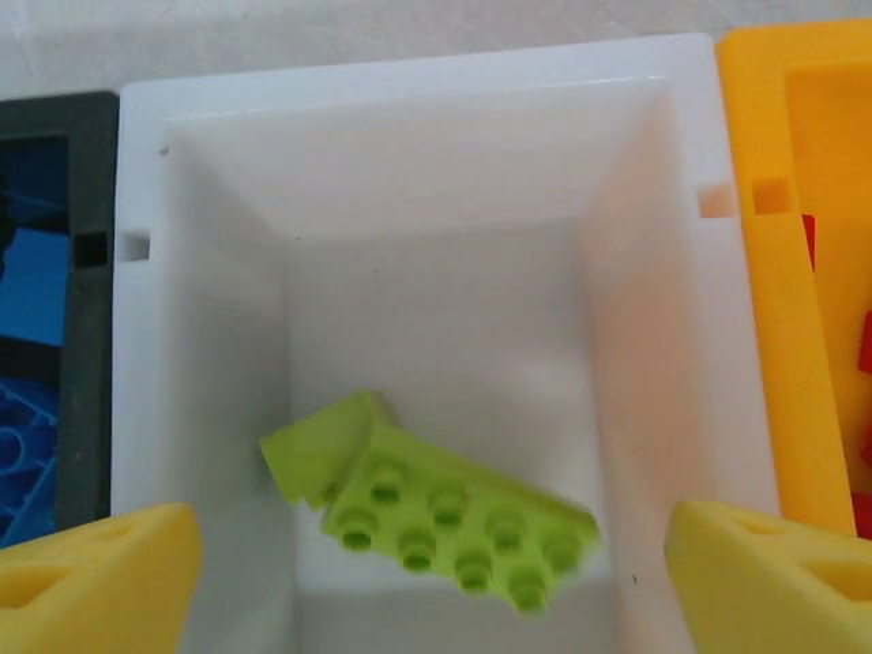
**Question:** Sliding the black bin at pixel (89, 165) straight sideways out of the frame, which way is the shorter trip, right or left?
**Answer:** Left

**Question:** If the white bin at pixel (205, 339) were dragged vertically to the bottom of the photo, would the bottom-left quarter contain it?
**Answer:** Yes

